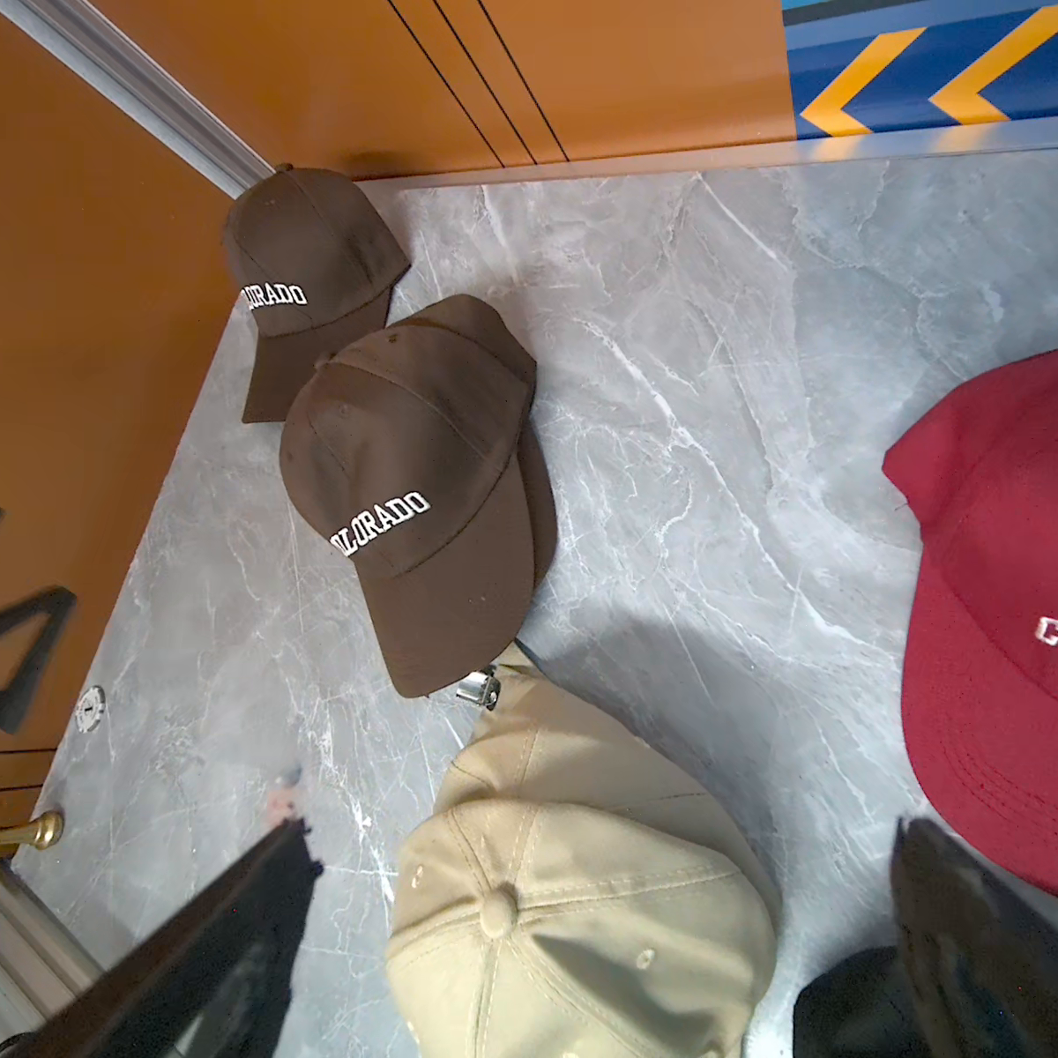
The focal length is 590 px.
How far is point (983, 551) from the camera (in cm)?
25.9
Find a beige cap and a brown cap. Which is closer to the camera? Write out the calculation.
Beige cap: at (581, 923), depth ≈ 23.6 cm
Brown cap: at (411, 457), depth ≈ 37.7 cm
Comparison: 23.6 < 37.7
Answer: beige cap
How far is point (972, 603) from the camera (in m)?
0.280
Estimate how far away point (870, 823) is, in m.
0.307
